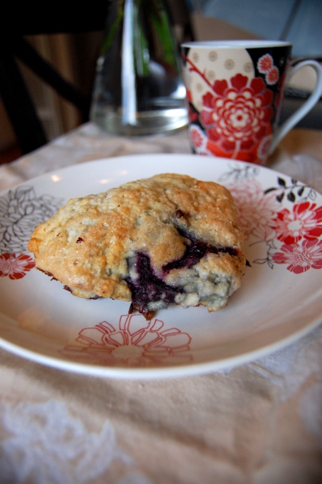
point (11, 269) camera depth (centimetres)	23.6
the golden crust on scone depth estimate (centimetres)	20.8
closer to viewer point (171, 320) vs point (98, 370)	point (98, 370)
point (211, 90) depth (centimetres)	31.3
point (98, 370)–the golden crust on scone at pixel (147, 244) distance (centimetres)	6.4
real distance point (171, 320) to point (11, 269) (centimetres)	9.1
